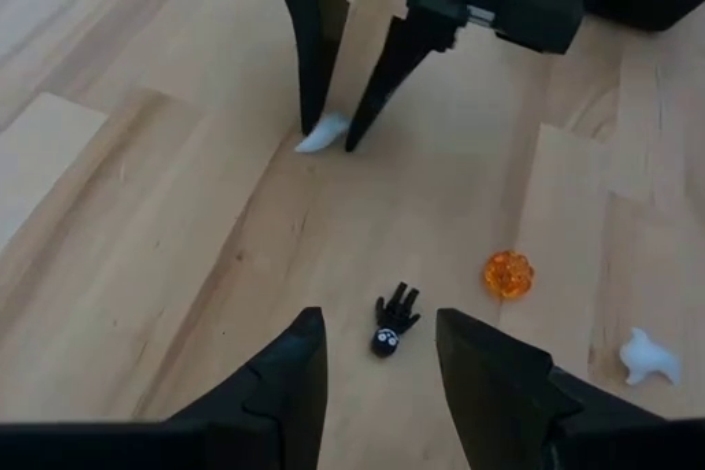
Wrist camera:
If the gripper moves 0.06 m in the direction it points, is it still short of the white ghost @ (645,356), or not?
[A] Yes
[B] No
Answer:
[A] Yes
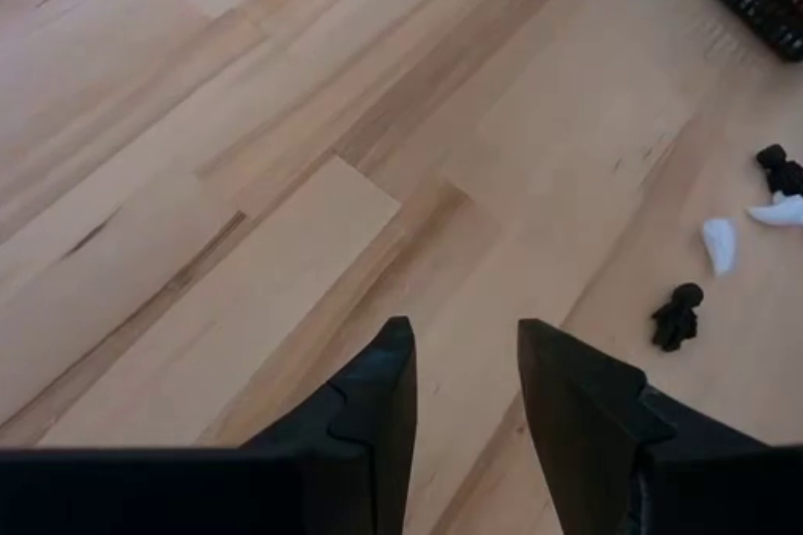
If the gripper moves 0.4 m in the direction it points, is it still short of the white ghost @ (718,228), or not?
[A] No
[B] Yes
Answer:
[A] No
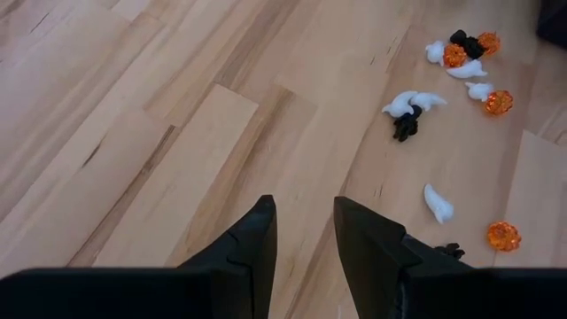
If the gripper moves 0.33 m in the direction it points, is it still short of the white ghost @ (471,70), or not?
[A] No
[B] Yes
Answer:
[A] No
